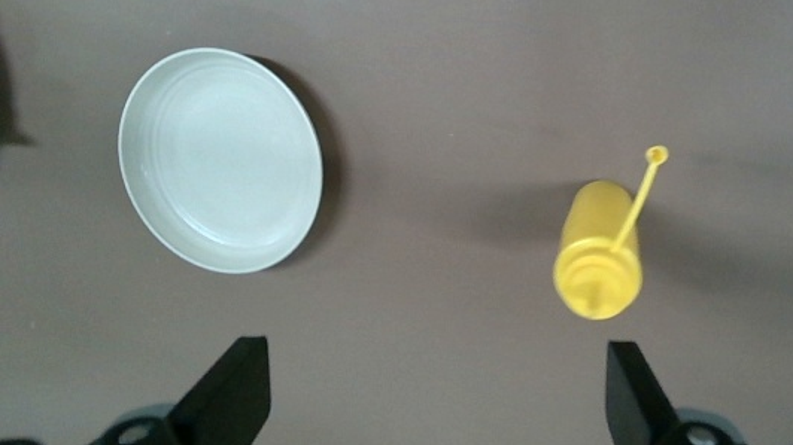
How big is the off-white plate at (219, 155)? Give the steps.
Real span ≈ 19.8 cm
Edges: (168, 56), (272, 264)
Span in pixels = √((272 - 168)² + (264 - 56)²) = 233 px
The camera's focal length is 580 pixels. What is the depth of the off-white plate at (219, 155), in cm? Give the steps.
Distance = focal length · real span / span in pixels = 580 · 19.8 / 233 = 49.3 cm
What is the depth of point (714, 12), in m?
0.412
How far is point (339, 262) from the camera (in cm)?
51.5
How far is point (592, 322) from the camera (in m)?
0.474
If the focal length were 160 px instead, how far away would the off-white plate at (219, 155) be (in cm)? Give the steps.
Distance = focal length · real span / span in pixels = 160 · 19.8 / 233 = 13.6 cm
